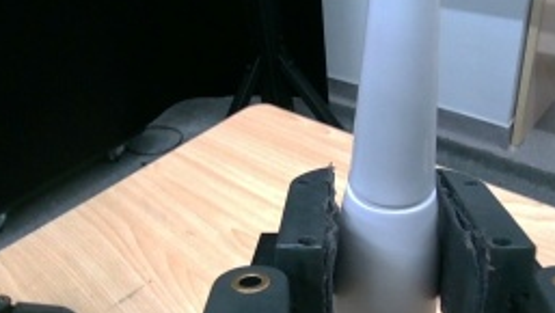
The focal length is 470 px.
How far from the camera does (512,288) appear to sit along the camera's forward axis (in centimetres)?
6.9

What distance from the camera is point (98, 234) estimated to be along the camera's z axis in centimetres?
45.6

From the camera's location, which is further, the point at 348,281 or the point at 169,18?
the point at 169,18

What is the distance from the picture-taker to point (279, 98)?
1593 millimetres

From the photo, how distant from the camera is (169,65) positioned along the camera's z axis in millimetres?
1489

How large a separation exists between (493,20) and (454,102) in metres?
0.301

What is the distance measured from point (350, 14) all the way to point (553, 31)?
658 millimetres

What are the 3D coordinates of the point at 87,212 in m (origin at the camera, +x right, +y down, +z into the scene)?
(-0.183, 0.056, 0.485)

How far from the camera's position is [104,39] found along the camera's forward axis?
4.335 ft

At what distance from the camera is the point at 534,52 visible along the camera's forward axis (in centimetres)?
122.8

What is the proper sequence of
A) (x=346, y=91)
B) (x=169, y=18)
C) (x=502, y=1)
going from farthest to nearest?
(x=346, y=91) → (x=169, y=18) → (x=502, y=1)

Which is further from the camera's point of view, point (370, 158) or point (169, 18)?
point (169, 18)

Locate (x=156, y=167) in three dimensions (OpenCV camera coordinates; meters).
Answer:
(-0.128, 0.012, 0.531)

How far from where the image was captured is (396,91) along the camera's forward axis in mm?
77

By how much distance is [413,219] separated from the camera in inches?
3.30

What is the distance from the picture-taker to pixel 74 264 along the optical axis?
42.7cm

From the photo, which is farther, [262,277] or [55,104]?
[55,104]

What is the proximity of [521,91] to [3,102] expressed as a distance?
1349 millimetres

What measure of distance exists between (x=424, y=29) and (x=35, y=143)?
1.352m

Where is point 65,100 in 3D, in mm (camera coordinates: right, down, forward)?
(-535, -142, 1297)

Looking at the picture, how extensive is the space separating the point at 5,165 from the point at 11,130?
8.8 centimetres

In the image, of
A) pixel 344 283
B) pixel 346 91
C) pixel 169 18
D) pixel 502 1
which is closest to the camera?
pixel 344 283

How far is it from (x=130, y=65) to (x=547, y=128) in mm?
1303
